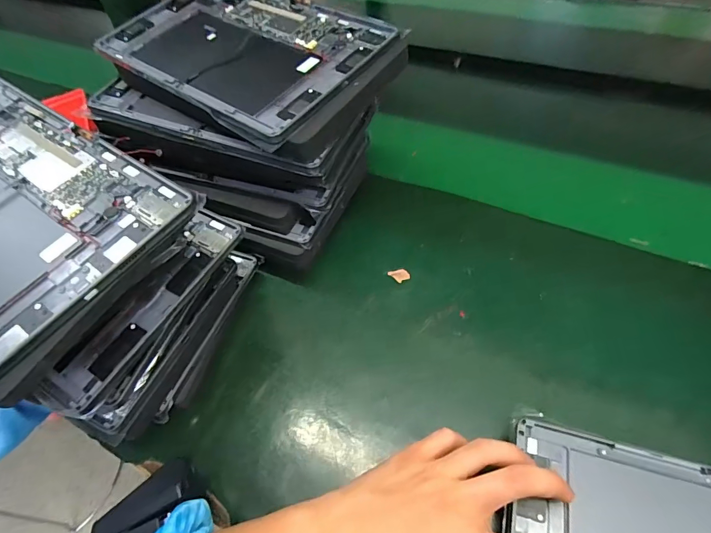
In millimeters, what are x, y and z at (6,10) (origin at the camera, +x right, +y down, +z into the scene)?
(-1379, -1012, 1525)

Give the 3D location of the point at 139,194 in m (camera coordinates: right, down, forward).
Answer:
(-0.142, -0.047, 0.255)

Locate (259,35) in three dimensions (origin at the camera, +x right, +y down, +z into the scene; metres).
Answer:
(-0.091, -0.217, 0.374)

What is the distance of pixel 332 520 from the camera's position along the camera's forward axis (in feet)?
0.762

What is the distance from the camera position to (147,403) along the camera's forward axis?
0.973 ft

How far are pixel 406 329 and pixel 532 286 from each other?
0.431ft

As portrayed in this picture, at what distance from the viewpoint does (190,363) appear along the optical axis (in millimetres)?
331

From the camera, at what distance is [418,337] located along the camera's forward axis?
1.200 feet

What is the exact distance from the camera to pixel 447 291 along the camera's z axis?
1.292 ft

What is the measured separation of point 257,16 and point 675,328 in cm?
47.1

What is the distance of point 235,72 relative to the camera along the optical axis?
348mm

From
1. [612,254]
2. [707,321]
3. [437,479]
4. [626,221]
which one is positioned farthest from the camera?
[626,221]

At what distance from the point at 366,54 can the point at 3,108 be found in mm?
294

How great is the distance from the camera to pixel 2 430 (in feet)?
1.936

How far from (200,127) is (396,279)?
0.769 feet

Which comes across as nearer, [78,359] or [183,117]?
[78,359]

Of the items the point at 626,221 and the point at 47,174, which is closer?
the point at 47,174

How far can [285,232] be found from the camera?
1.238 ft

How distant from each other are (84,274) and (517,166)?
1.570 ft

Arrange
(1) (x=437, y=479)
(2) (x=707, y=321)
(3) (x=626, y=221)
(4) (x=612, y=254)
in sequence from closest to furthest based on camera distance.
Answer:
(1) (x=437, y=479) → (2) (x=707, y=321) → (4) (x=612, y=254) → (3) (x=626, y=221)

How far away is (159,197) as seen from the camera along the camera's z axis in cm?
25.4

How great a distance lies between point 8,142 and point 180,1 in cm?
24.4

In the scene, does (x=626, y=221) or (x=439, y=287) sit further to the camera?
(x=626, y=221)
